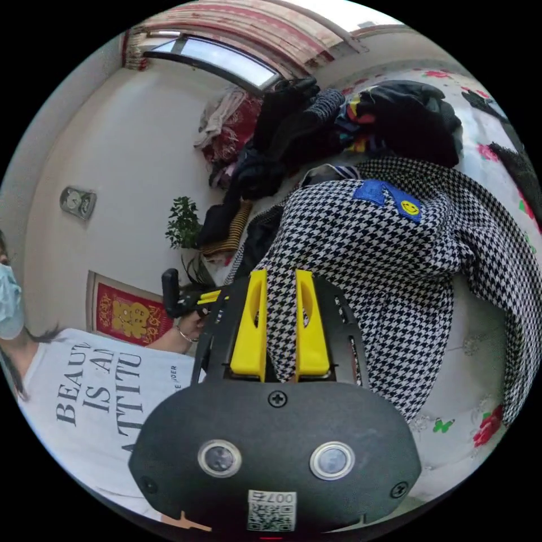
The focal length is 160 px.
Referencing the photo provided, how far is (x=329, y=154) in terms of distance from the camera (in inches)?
25.01

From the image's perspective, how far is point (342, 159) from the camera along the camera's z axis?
579 millimetres

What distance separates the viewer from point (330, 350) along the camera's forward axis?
0.065m

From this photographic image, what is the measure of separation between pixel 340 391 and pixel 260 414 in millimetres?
28

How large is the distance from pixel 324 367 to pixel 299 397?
0.020m

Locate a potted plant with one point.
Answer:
(183, 223)

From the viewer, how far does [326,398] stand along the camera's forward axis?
1.68 inches

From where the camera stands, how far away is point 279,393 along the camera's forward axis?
46mm

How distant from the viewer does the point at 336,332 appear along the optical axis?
0.072 meters

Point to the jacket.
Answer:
[384,254]

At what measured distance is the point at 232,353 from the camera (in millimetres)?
67

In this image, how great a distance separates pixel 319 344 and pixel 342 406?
3.1 centimetres

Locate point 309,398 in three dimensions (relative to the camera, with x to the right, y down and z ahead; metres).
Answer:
(0.013, 0.041, 0.043)

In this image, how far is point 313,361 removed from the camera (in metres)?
0.062

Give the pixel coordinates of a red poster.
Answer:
[127,313]

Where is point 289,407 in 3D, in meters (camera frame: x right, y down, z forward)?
(0.006, 0.043, 0.042)
